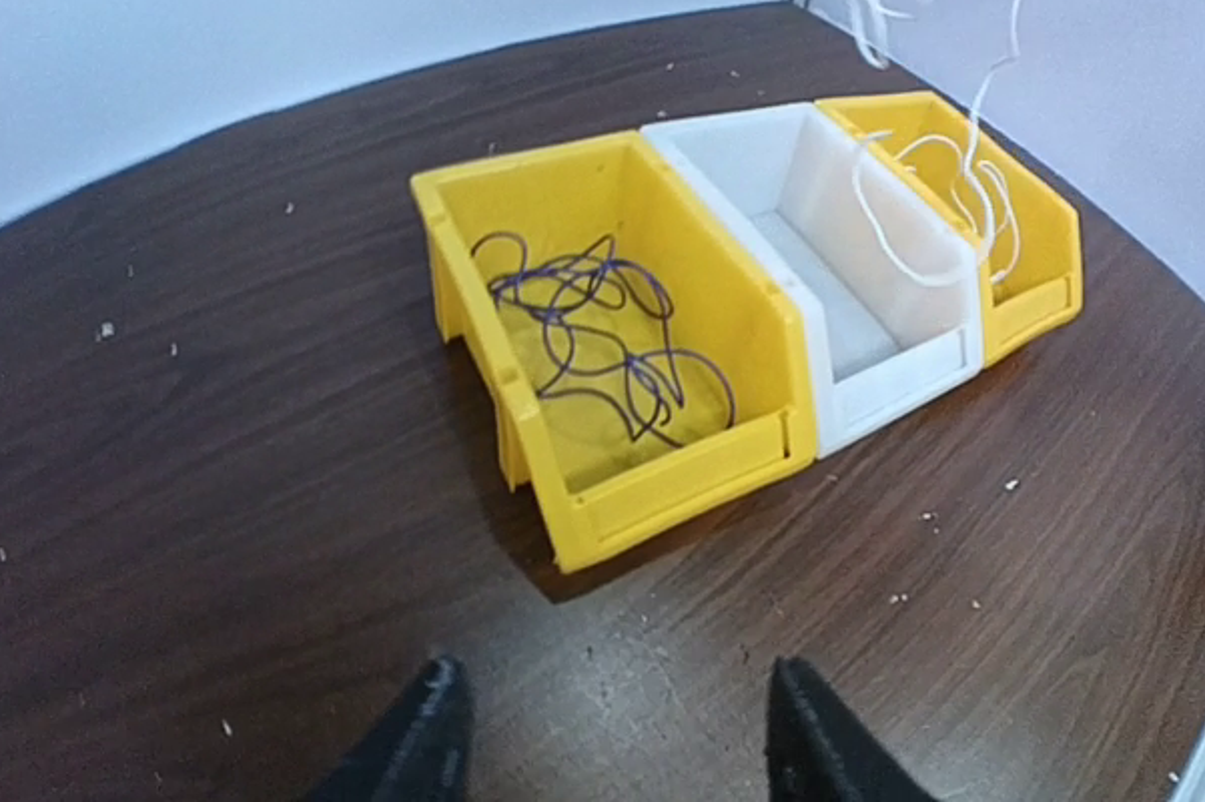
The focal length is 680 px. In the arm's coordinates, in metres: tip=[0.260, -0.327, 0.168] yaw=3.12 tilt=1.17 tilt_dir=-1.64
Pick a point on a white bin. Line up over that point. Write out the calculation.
White bin: at (861, 325)
Spot straight below the gripper: (570, 780)
Gap right in the image ≈ 0.156 m
Gap up in the image ≈ 0.233 m
Image right, in the arm's axes = (cos(yaw), sin(yaw)) = (cos(3.12), sin(3.12)) = (-1.000, 0.022)
Image up, in the arm's axes = (-sin(yaw), cos(yaw)) = (-0.022, -1.000)
Move = gap right * image right + gap up * image up = 0.156 * (-1.000, 0.022) + 0.233 * (-0.022, -1.000) = (-0.161, -0.230) m
Goal = tip + move = (0.260, -0.327) + (-0.161, -0.230) = (0.099, -0.557) m
Length of the move = sqrt((-0.161)^2 + (-0.230)^2) = 0.281 m
Already lined up (within 0.02 m)? 0.281 >= 0.02, so no
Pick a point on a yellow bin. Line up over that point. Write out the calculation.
Yellow bin: at (610, 490)
Spot straight below the gripper: (570, 780)
Gap right in the image ≈ 0.009 m
Gap up in the image ≈ 0.099 m
Image right, in the arm's axes = (cos(yaw), sin(yaw)) = (cos(3.12), sin(3.12)) = (-1.000, 0.022)
Image up, in the arm's axes = (-sin(yaw), cos(yaw)) = (-0.022, -1.000)
Move = gap right * image right + gap up * image up = 0.009 * (-1.000, 0.022) + 0.099 * (-0.022, -1.000) = (-0.011, -0.099) m
Goal = tip + move = (0.260, -0.327) + (-0.011, -0.099) = (0.249, -0.426) m
Length of the move = sqrt((-0.011)^2 + (-0.099)^2) = 0.100 m
Already lined up (within 0.02 m)? 0.100 >= 0.02, so no
